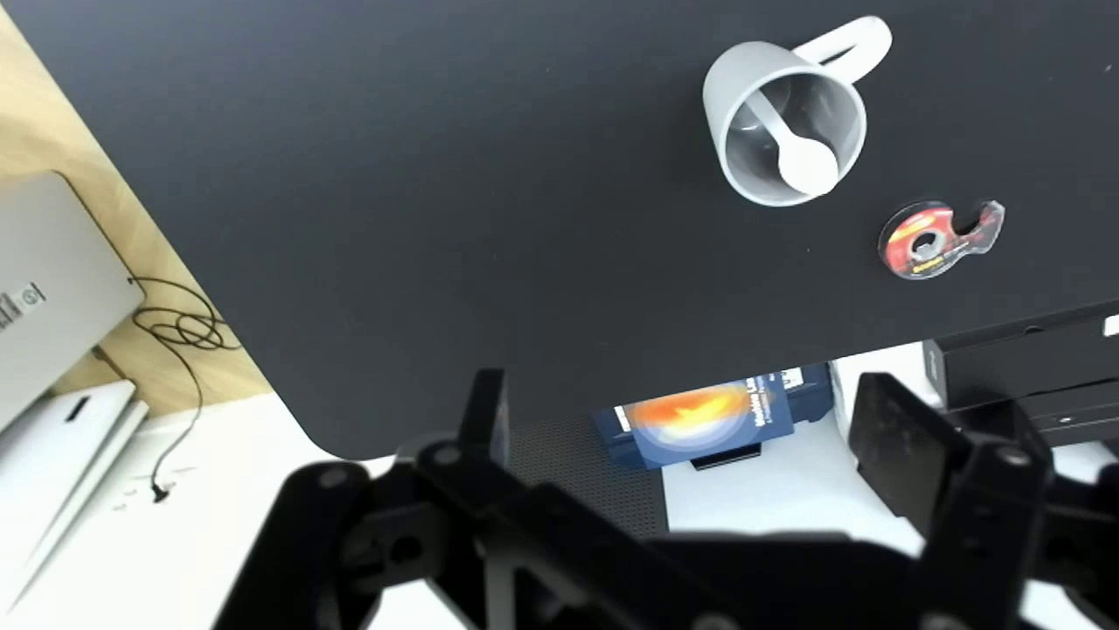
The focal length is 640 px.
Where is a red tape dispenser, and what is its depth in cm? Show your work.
Pixel: (922, 246)
Edges: (879, 240), (995, 240)
Size in pixels = 995 - 879 = 116 px
Actual size ≈ 9.4 cm
Depth = focal length × actual size / size in pixels = 640 × 9.4 / 116 = 51.9 cm
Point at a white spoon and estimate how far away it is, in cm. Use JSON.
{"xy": [806, 158], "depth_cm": 40.7}
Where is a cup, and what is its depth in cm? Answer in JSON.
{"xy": [814, 103], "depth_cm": 44.1}
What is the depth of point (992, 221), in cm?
52.6
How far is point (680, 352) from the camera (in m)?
0.63
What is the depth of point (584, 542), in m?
0.09
